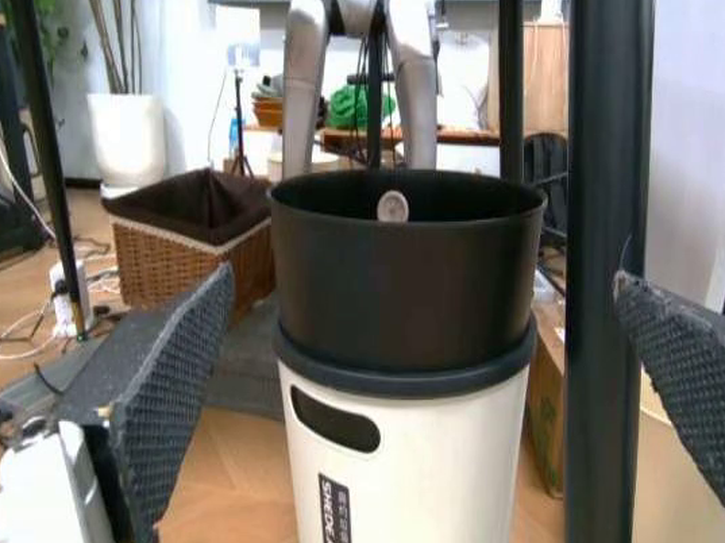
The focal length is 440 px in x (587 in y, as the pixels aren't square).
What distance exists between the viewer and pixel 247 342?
1073 mm

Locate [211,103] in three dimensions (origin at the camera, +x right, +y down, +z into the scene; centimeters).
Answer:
(-97.6, -81.7, 285.6)

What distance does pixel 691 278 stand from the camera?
718 millimetres

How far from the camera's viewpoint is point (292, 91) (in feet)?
3.407

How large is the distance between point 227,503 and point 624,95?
0.820 metres

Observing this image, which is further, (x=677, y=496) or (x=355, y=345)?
(x=677, y=496)

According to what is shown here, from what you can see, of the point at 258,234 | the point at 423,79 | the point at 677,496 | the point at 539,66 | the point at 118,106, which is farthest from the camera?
the point at 118,106

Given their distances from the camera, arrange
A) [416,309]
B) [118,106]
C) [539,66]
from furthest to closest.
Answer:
1. [118,106]
2. [539,66]
3. [416,309]

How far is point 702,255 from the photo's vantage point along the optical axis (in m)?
0.691

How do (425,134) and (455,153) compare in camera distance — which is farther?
(455,153)

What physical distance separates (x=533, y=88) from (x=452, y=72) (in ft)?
1.623

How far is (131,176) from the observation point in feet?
8.627

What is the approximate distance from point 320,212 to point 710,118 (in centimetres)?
66.7

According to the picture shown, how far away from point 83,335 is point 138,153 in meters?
1.520

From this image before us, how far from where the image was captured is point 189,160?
9.716 ft

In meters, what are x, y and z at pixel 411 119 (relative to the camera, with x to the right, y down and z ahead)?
(0.117, -0.271, 1.037)

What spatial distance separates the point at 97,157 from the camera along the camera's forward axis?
2.611m

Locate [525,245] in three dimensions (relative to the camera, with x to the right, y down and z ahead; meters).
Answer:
(0.108, -0.013, 0.285)

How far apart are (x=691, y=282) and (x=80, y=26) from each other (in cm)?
350.0

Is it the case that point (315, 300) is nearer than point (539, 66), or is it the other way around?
point (315, 300)

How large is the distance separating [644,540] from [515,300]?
539 mm

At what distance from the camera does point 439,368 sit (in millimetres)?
278

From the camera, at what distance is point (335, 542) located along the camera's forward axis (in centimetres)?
33.0
